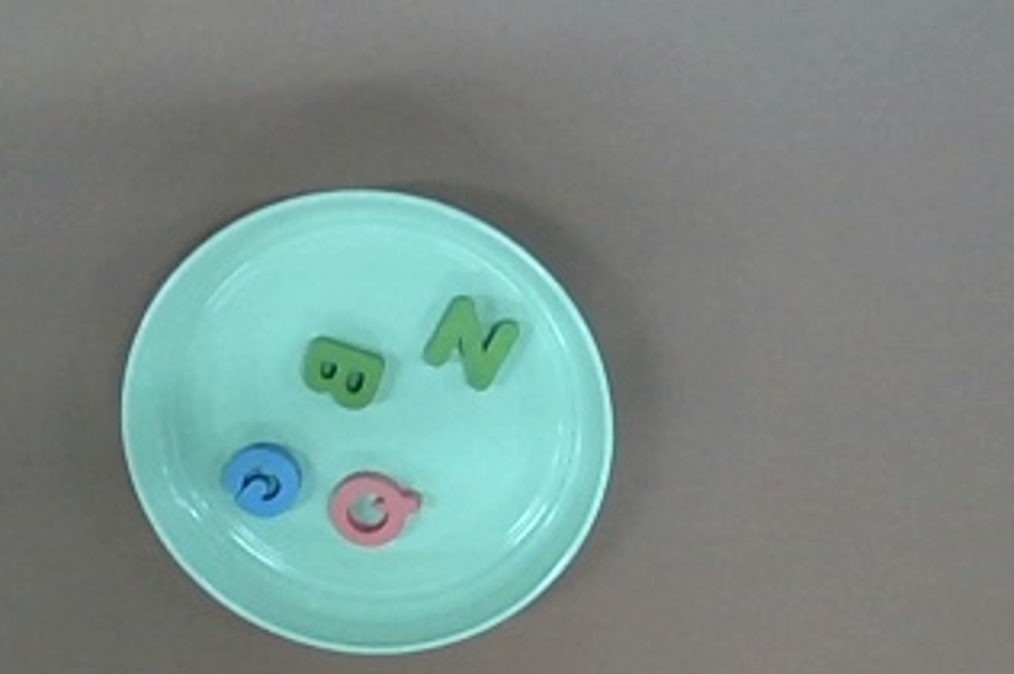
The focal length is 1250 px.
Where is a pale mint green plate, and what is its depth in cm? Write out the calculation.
Position in the image: (357, 267)
Edges: (195, 250), (538, 593)
Span in the image = √((538 − 195)² + (593 − 250)²) = 485 px
Real span ≈ 19.7 cm
Depth = focal length × real span / span in the image = 1250 × 19.7 / 485 = 50.8 cm
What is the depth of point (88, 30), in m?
0.472
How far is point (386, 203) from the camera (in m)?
0.475
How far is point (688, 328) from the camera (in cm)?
51.2
